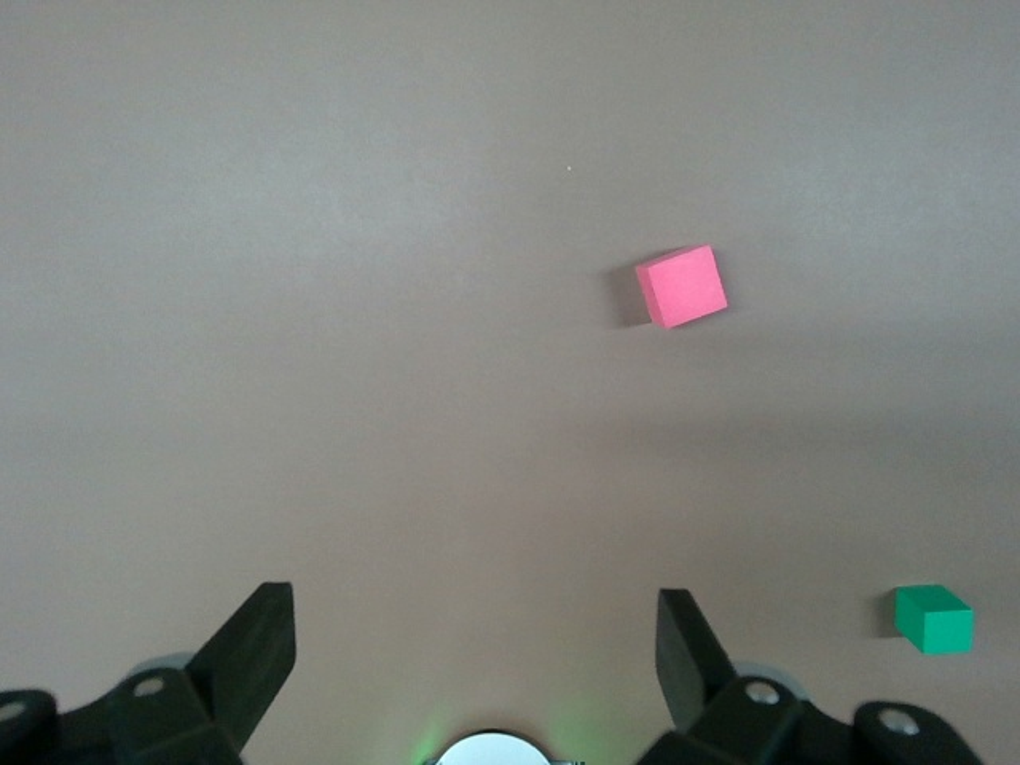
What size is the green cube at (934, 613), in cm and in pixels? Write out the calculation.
True size ≈ 6.9 cm
Edge pixels: (934, 585), (934, 652)
Apparent size = 652 − 585 = 67 px
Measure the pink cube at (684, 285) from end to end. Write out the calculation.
True size ≈ 6.7 cm
Edge pixels: (646, 298), (719, 274)
Apparent size = √((719 − 646)² + (298 − 274)²) = 77 px
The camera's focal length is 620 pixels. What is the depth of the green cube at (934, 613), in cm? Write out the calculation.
Depth = focal length × true size ÷ apparent size = 620 × 6.9 ÷ 67 = 63.9 cm
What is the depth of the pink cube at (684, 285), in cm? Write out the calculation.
Depth = focal length × true size ÷ apparent size = 620 × 6.7 ÷ 77 = 53.9 cm
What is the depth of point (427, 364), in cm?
63.1
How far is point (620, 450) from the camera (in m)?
0.647
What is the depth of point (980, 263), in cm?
60.4
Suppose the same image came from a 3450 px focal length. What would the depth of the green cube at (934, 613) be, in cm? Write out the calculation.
Depth = focal length × true size ÷ apparent size = 3450 × 6.9 ÷ 67 = 355.3 cm
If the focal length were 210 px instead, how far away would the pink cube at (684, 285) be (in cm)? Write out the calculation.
Depth = focal length × true size ÷ apparent size = 210 × 6.7 ÷ 77 = 18.3 cm
